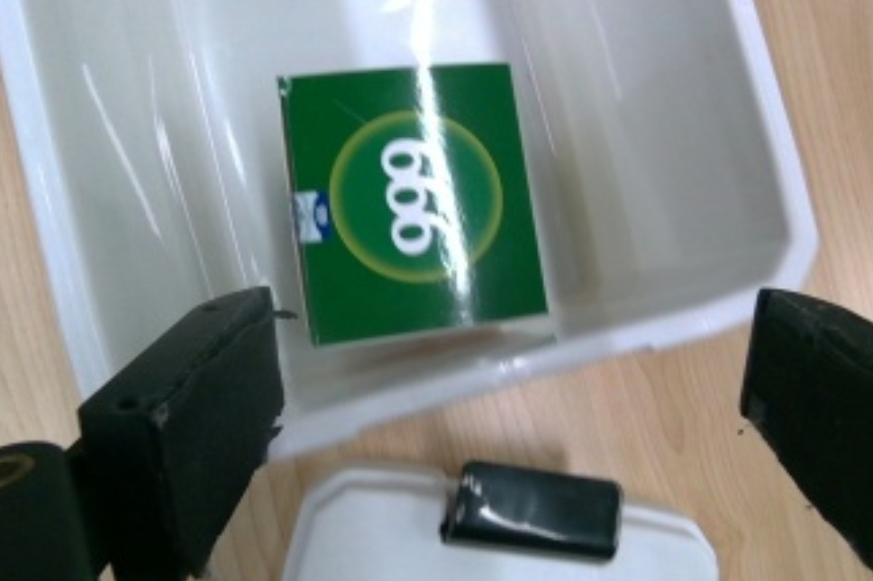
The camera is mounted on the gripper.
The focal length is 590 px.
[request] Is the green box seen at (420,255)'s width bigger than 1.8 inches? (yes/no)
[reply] yes
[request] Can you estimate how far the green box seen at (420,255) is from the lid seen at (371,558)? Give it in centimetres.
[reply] Close to 12.1 centimetres.
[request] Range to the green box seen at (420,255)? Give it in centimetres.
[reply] It's about 18.5 centimetres away.
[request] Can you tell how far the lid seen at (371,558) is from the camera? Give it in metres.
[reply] The depth is 0.223 metres.
